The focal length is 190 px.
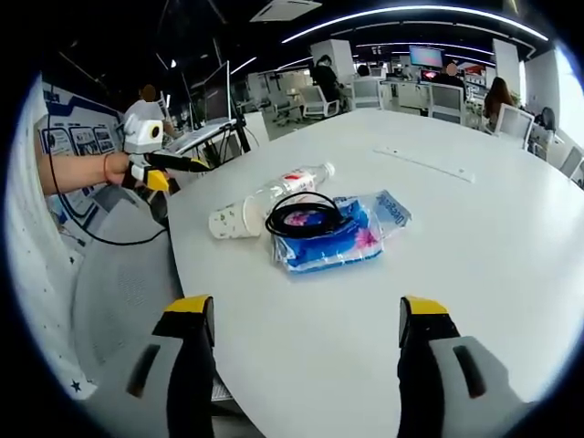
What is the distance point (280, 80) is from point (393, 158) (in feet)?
17.829

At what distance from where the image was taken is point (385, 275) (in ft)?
0.721

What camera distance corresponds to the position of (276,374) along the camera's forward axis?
14.8 cm

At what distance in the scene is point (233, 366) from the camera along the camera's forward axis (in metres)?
0.158

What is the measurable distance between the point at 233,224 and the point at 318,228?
139 millimetres

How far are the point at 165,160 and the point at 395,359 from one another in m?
0.494

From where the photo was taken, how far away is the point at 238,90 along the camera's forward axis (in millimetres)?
4457

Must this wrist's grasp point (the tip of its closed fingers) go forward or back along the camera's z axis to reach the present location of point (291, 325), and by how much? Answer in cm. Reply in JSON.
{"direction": "forward", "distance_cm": 6.7}

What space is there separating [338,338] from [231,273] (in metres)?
0.184

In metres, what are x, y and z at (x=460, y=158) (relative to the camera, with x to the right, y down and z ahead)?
(0.456, -0.156, 0.399)

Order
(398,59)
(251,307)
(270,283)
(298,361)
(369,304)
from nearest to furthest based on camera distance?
(298,361) < (369,304) < (251,307) < (270,283) < (398,59)

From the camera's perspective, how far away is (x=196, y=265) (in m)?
0.298

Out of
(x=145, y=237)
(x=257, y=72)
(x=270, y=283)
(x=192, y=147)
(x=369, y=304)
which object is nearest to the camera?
(x=369, y=304)

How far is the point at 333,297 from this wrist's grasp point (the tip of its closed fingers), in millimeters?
101

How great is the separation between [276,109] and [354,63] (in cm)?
293.5

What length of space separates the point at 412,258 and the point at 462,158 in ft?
1.376

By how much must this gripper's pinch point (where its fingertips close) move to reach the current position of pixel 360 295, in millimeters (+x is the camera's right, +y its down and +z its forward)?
(59, 44, 80)

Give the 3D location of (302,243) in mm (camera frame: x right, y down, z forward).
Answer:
(1, 42, 261)

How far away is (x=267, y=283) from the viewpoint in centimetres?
24.9

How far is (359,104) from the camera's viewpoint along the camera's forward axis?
2579mm

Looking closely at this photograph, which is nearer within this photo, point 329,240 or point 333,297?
point 333,297

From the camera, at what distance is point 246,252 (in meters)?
0.304

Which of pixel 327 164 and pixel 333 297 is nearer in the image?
pixel 333 297

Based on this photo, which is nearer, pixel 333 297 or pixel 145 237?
pixel 333 297

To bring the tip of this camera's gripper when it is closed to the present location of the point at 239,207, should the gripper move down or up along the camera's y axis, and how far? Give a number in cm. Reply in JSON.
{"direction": "up", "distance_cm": 6.3}

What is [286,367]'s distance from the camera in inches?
6.08

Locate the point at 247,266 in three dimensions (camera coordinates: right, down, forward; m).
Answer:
(-0.083, 0.083, 0.279)
